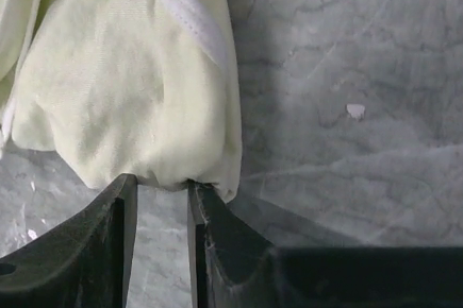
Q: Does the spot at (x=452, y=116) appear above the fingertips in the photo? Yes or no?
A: Yes.
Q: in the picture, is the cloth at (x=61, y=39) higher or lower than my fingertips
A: The cloth at (x=61, y=39) is higher in the picture.
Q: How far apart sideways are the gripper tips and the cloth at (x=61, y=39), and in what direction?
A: That's 0.034 m left.
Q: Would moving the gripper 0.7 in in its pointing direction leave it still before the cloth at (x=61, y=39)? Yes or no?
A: yes
